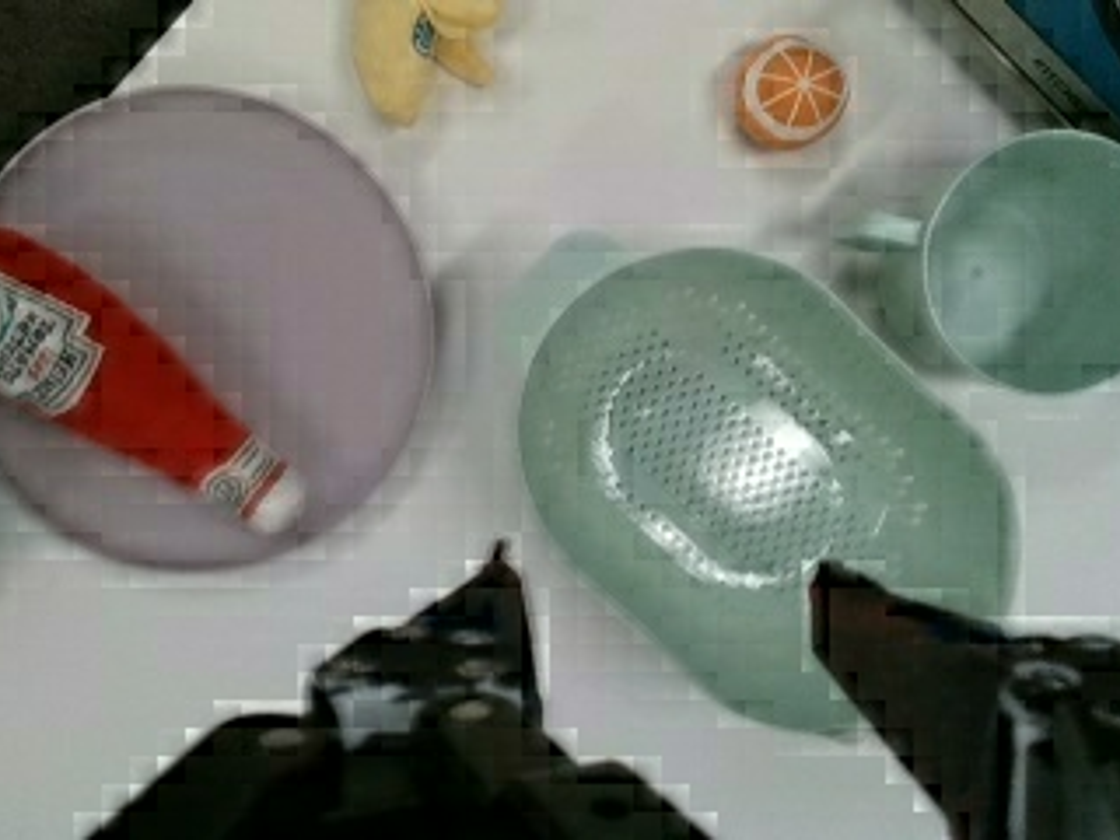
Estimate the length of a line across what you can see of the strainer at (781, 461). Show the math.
Physical size ≈ 17.5 cm
Opposite edges: (631, 612), (888, 355)
Size in pixels = √((888 - 631)² + (612 - 355)²) = 363 px
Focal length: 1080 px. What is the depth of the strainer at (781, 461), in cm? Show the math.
Depth = focal length × physical size / size in pixels = 1080 × 17.5 / 363 = 52.1 cm
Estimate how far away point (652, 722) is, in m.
0.591
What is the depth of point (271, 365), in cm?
57.6
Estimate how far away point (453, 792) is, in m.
0.099
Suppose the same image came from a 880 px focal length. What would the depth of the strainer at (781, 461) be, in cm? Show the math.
Depth = focal length × physical size / size in pixels = 880 × 17.5 / 363 = 42.4 cm
